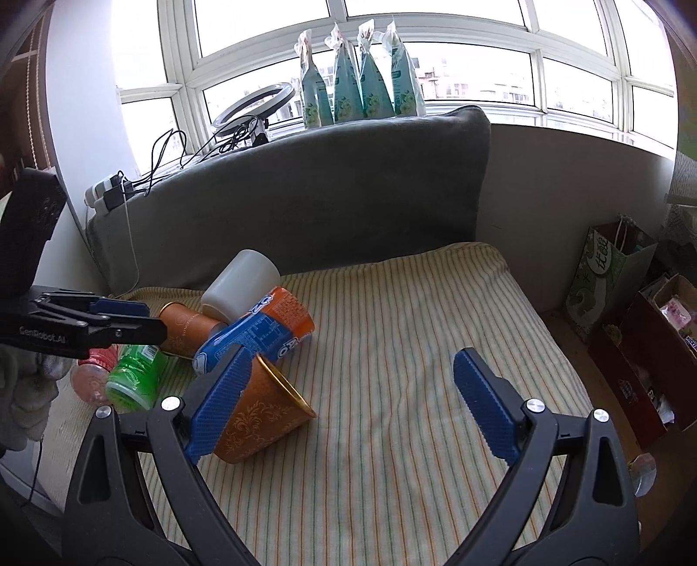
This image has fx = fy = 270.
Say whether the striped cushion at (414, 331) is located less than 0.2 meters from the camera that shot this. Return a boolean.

False

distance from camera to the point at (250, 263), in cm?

Approximately 32.1 centimeters

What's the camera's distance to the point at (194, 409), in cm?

Approximately 6.7 centimeters

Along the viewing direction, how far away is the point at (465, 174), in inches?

Approximately 13.8 inches

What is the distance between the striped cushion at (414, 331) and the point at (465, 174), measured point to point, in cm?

Approximately 24.6 centimeters

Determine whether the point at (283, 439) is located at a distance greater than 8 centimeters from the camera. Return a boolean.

True

